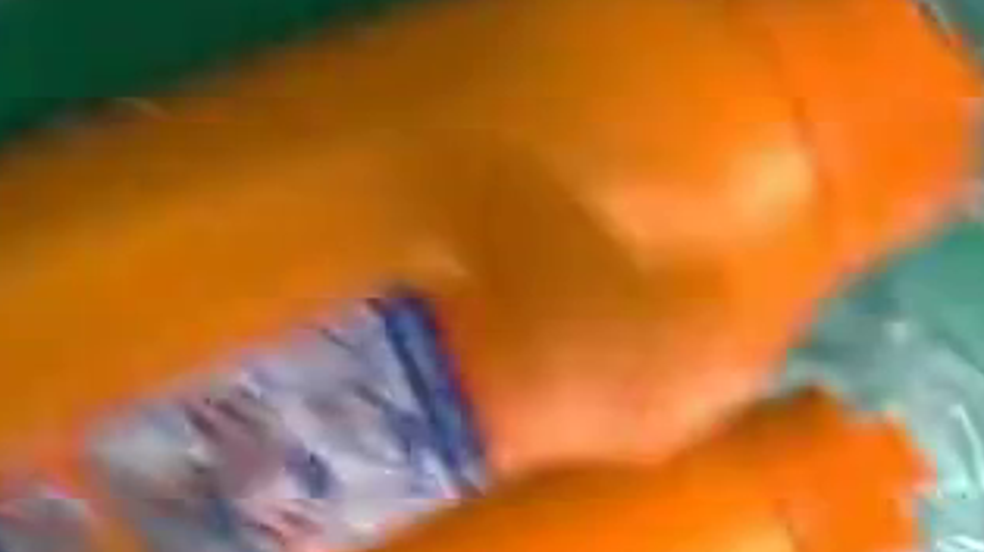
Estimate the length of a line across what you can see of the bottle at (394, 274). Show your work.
Real size ≈ 7.3 cm
Edge pixels: (312, 41), (471, 494)
Size in the image = √((471 - 312)² + (494 - 41)²) = 480 px
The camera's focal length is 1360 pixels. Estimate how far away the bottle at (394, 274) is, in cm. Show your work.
Distance from the camera = focal length × real size / size in the image = 1360 × 7.3 / 480 = 20.7 cm
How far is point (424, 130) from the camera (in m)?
0.187
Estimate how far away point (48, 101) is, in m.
0.211
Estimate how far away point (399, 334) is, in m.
0.193
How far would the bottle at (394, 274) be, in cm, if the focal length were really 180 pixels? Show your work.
Distance from the camera = focal length × real size / size in the image = 180 × 7.3 / 480 = 2.7 cm
